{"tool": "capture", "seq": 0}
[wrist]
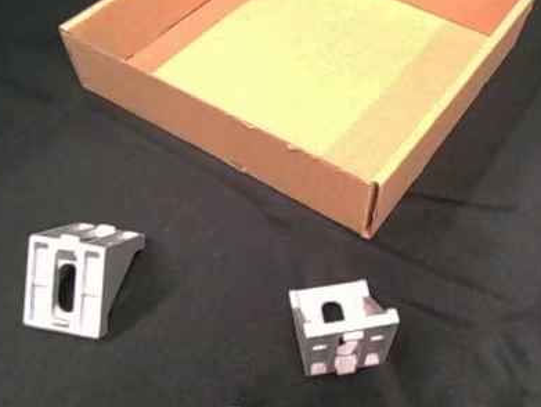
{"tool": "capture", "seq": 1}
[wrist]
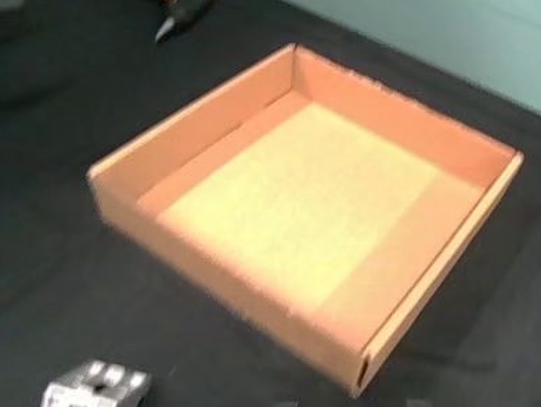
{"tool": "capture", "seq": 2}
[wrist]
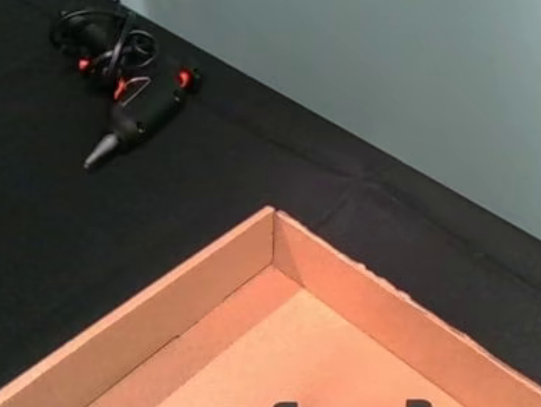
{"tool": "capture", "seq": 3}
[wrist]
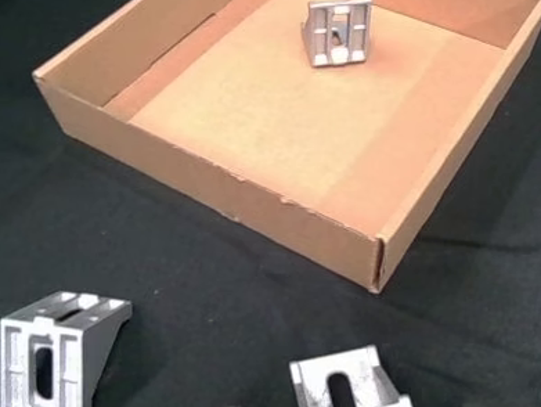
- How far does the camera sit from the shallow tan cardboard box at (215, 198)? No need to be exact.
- Approximately 10 inches
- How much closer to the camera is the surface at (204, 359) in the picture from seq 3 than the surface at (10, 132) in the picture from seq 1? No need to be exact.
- 7 inches
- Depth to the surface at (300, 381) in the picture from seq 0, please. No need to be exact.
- Approximately 9 inches
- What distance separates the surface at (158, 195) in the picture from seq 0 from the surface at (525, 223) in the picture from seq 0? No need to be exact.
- Approximately 7 inches
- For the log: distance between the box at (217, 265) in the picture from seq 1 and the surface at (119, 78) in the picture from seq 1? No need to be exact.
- Approximately 10 inches
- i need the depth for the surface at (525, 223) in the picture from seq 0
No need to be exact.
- Approximately 11 inches
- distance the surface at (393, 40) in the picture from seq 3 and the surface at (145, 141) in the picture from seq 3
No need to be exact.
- Approximately 7 inches
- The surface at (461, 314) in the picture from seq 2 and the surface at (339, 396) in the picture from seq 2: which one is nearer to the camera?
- The surface at (339, 396) in the picture from seq 2
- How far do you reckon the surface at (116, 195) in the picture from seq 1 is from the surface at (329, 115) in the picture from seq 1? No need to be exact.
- Approximately 8 inches
